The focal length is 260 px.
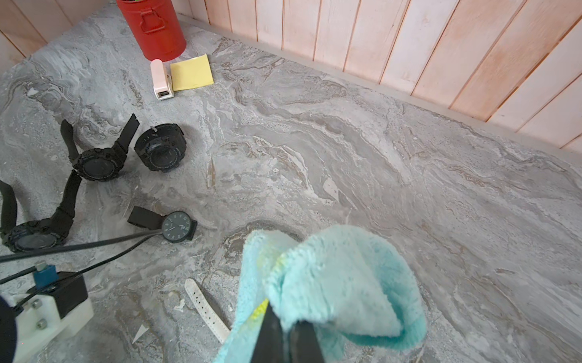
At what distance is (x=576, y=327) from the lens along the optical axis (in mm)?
309

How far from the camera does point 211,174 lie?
40.1 cm

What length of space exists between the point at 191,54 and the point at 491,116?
1.948ft

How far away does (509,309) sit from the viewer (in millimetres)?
317

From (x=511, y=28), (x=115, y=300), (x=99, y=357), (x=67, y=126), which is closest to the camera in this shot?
(x=99, y=357)

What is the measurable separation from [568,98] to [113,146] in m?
0.68

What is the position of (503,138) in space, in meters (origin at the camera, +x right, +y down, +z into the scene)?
(0.353, -0.068, 0.426)

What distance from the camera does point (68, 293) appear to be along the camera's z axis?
216mm

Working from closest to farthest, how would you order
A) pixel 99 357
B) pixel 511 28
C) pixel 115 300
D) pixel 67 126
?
pixel 99 357 < pixel 115 300 < pixel 511 28 < pixel 67 126

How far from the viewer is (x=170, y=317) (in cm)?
31.3

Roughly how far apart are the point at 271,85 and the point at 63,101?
1.301 ft

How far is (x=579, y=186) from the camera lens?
38.7 cm

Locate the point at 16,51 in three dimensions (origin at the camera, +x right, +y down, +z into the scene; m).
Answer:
(-0.583, -0.257, 0.518)

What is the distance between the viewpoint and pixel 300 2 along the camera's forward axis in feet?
1.54

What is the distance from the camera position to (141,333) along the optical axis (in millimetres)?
305

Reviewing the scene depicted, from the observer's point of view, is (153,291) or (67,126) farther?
(67,126)

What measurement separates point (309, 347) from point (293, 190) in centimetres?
32.0

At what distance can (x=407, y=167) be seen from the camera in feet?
1.33

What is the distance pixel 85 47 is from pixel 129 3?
218 millimetres

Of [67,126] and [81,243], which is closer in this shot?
[81,243]

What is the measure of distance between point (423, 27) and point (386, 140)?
0.18m

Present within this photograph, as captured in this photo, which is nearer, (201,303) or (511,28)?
(201,303)

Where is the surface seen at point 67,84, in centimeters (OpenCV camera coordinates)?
(-44.5, -18.0, 49.2)
